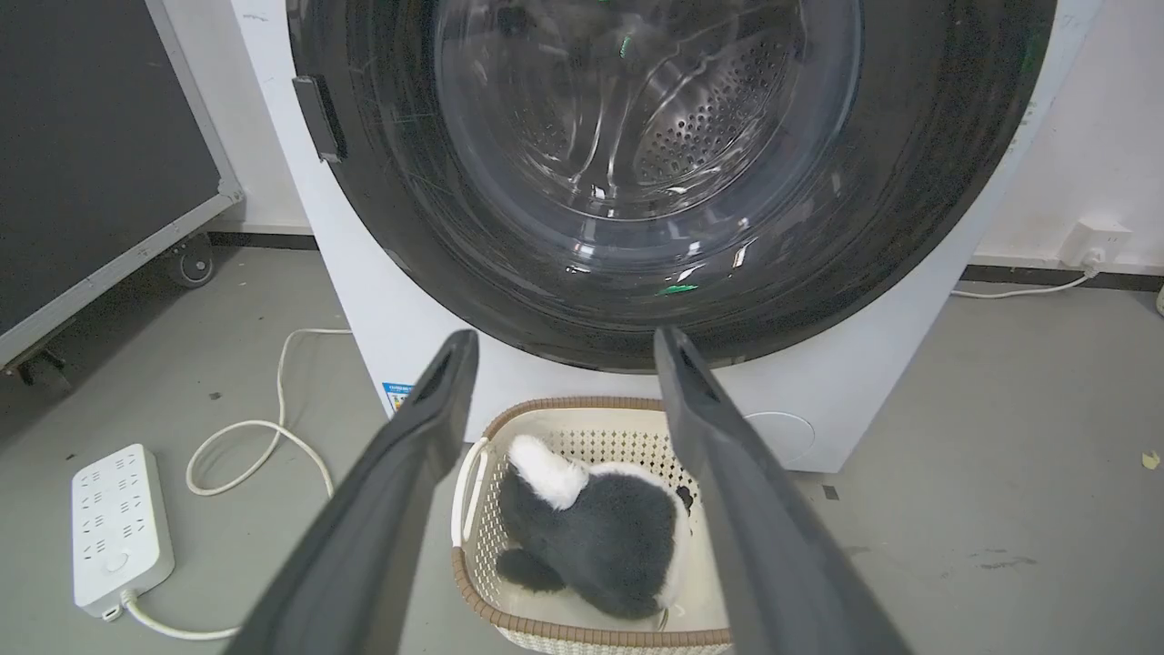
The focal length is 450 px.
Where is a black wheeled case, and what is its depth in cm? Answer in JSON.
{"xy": [91, 154], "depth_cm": 74.3}
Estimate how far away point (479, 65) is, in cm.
34.7
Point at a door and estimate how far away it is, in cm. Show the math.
Position in the image: (909, 182)
Endpoints: (340, 186), (984, 186)
Size in the image = 984 - 340 = 644 px
Physical size: about 47.5 cm
Depth = focal length * physical size / size in the image = 450 * 47.5 / 644 = 33.2 cm
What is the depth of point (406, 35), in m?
0.316
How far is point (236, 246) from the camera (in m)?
1.174
